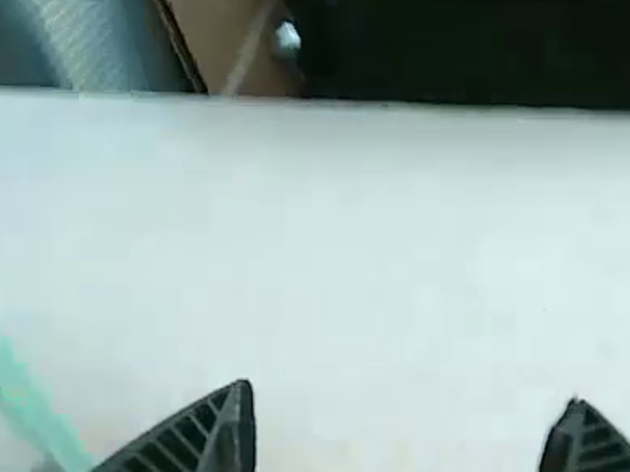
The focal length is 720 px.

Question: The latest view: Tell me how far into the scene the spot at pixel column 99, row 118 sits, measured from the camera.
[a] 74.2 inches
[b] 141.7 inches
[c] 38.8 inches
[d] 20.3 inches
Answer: d

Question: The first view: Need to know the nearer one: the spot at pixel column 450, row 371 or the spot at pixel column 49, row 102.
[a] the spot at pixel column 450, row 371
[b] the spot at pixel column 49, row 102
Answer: a

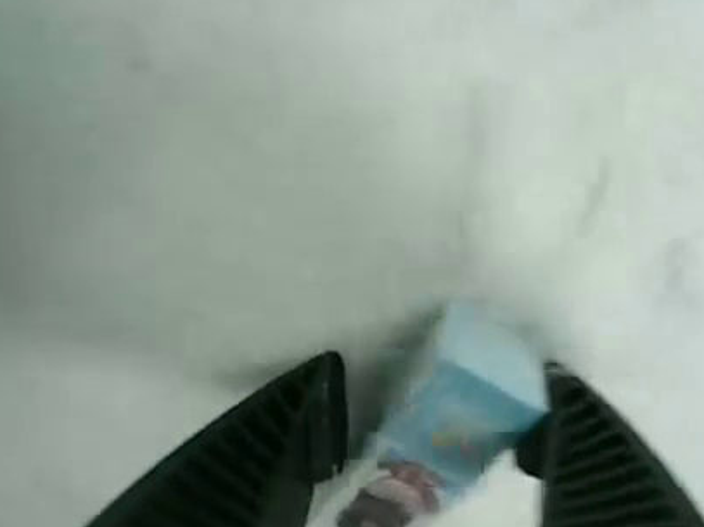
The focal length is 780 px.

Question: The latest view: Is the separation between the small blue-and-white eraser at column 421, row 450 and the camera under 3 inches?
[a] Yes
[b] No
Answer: b

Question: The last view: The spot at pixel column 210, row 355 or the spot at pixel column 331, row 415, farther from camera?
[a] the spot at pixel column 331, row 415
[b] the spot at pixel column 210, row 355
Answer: b

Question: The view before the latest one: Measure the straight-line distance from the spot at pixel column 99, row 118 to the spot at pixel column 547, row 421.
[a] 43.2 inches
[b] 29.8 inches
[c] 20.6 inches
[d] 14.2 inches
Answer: d

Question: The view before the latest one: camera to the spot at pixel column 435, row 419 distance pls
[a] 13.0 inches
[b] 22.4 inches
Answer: a

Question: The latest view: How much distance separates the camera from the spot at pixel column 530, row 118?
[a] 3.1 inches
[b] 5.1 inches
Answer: b

